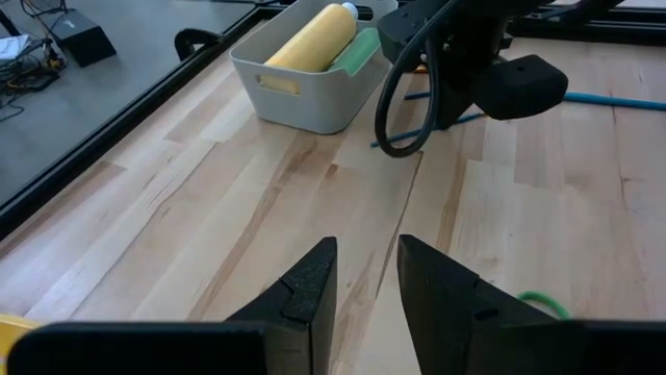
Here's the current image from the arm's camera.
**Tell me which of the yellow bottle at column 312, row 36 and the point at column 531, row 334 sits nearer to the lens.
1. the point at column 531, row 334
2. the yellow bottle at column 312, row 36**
1.

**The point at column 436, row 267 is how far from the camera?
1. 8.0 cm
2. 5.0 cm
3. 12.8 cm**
1.

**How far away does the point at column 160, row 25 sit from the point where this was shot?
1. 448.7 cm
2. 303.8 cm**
2.

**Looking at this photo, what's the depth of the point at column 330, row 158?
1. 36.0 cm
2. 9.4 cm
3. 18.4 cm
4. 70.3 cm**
1.

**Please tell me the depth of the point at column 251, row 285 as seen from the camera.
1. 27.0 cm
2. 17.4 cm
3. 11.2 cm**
1.

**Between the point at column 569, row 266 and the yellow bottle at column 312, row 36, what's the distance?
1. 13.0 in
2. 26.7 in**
1.

